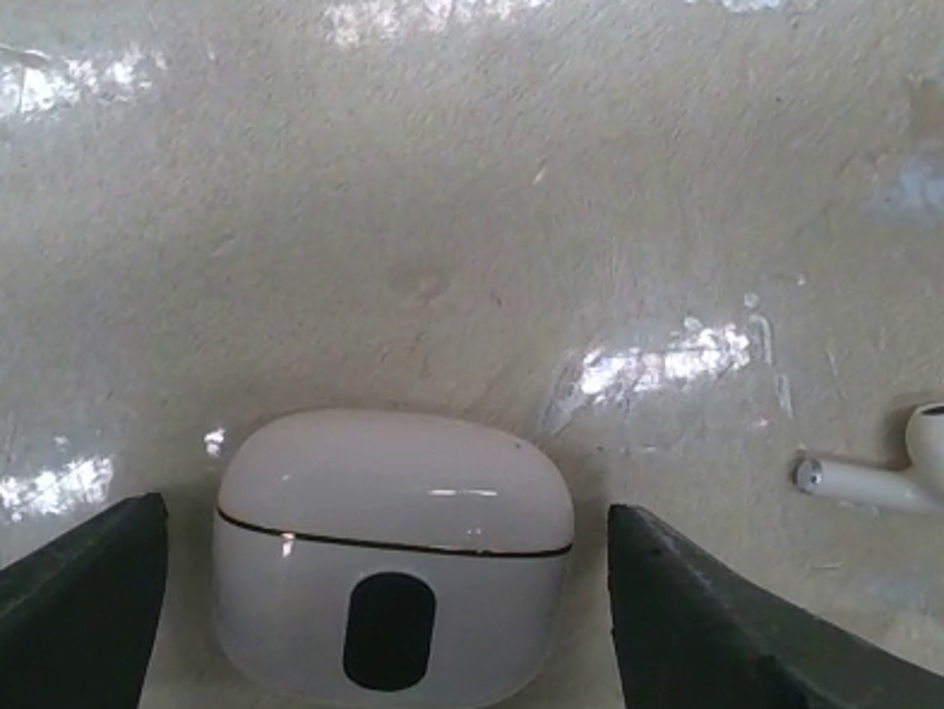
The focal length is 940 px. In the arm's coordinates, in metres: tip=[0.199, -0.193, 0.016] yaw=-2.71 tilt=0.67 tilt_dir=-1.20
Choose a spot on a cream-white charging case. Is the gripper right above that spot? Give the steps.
Cream-white charging case: at (390, 549)
Spot straight below the gripper: (383, 520)
Offset right in the image ≈ 0.000 m
Offset up in the image ≈ 0.002 m
Image right, in the arm's axes = (cos(yaw), sin(yaw)) = (cos(-2.71), sin(-2.71)) = (-0.908, -0.418)
Image up, in the arm's axes = (-sin(yaw), cos(yaw)) = (0.418, -0.908)
Move = offset right * image right + offset up * image up = 0.000 * (-0.908, -0.418) + 0.002 * (0.418, -0.908) = (0.001, -0.002) m
Target = tip + move = (0.199, -0.193) + (0.001, -0.002) = (0.200, -0.195) m
Length of the move = sqrt(0.001^2 + (-0.002)^2) = 0.002 m
Lined up (within 0.02 m)? 0.002 < 0.02, so yes
